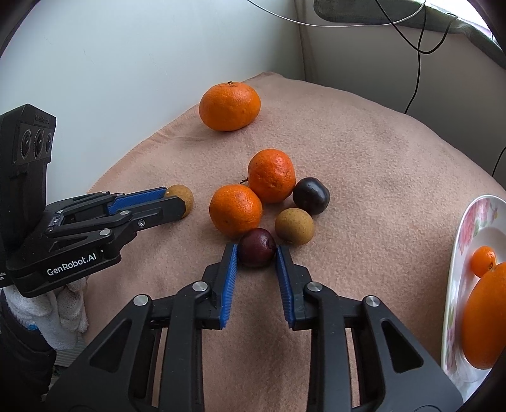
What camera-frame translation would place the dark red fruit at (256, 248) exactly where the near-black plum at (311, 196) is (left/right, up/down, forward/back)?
38 millimetres to the right / 31 millimetres up / 15 millimetres forward
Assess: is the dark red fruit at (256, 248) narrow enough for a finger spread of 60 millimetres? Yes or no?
yes
